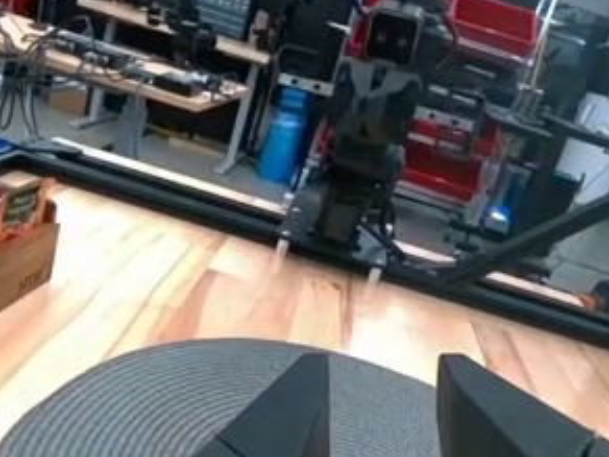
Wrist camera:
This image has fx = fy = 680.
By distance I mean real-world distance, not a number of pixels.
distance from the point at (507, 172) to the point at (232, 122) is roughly 186 cm
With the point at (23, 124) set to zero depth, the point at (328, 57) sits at 106 cm.
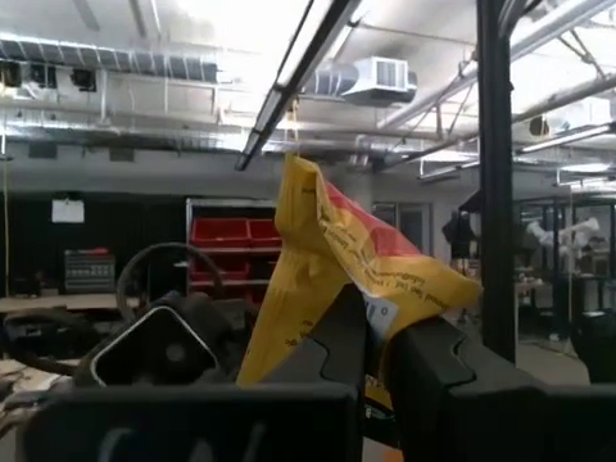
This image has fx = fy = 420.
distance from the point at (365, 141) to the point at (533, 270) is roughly 261 cm
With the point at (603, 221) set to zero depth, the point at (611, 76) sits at -124 cm.
